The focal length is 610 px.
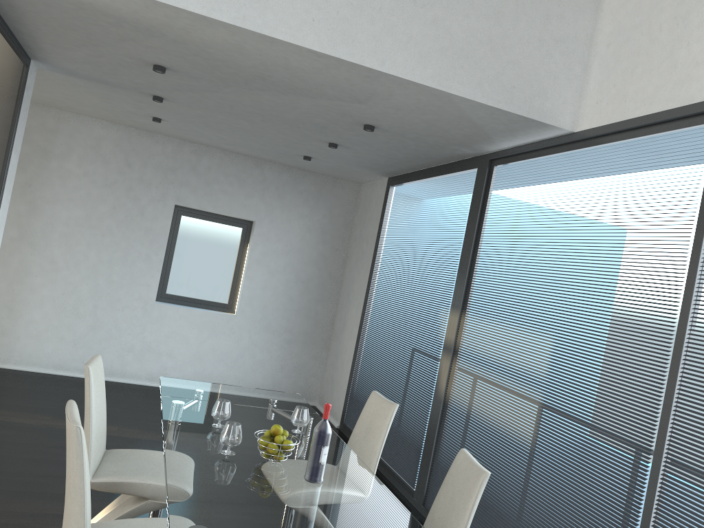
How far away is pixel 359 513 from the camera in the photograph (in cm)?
230

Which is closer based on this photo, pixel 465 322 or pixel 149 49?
pixel 149 49

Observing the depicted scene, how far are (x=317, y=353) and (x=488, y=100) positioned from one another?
14.6ft

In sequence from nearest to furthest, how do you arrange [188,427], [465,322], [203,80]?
[188,427] < [203,80] < [465,322]

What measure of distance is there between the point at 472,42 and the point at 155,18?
1.69 metres

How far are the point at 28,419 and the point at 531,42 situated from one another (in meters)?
4.56

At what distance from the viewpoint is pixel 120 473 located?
2897 mm

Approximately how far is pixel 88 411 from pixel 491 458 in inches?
92.6

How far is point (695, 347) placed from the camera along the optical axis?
8.44 ft

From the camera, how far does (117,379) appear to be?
6547 millimetres

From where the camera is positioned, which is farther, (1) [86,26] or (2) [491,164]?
(2) [491,164]

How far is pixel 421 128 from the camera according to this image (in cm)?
421

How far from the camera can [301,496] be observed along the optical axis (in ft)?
7.75

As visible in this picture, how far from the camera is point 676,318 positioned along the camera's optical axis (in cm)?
269

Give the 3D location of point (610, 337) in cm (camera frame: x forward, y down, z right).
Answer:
(304, 37, 129)

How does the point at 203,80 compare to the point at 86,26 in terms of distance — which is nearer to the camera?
the point at 86,26

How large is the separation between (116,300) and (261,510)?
16.1ft

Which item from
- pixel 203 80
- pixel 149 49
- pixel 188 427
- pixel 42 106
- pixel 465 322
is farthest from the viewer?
pixel 42 106

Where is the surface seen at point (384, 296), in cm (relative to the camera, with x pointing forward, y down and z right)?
(596, 32, 32)

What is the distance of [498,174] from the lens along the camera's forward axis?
173 inches

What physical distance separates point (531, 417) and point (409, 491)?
156 cm

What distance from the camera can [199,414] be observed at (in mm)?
3205

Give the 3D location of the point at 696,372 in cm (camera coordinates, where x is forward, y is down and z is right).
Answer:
(253, 45, 143)
